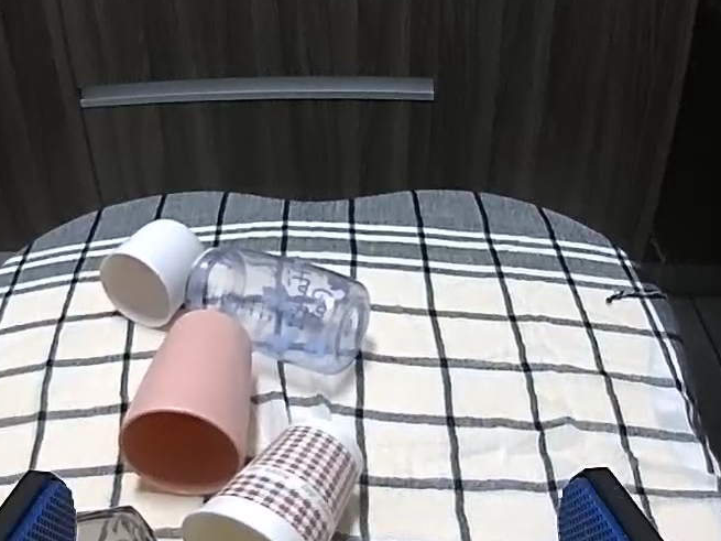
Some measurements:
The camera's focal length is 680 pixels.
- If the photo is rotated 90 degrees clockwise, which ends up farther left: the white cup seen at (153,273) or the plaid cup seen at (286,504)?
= the plaid cup
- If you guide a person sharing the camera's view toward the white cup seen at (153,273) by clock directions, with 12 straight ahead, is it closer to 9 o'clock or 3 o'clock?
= 9 o'clock
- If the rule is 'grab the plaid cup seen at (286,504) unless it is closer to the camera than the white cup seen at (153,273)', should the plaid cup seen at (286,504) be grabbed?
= no
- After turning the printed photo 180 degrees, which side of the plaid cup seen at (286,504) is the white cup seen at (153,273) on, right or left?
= right
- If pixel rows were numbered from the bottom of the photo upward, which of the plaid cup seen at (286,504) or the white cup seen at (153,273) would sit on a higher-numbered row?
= the white cup
